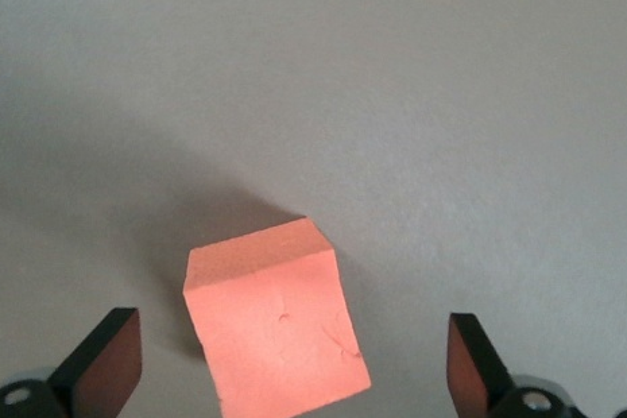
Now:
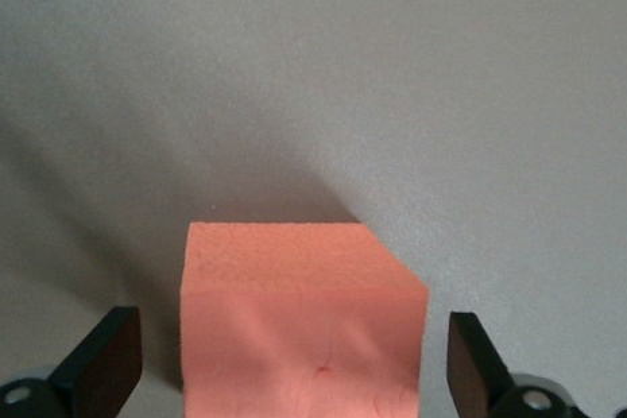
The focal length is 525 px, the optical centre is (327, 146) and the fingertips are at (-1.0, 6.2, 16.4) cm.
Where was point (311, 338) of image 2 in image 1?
[270, 299]
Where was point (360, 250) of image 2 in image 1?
[300, 236]
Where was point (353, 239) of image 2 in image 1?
[298, 230]
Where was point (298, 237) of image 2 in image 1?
[261, 239]
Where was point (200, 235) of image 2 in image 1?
[196, 256]
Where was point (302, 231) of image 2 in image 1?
[265, 234]
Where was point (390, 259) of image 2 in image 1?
[317, 236]
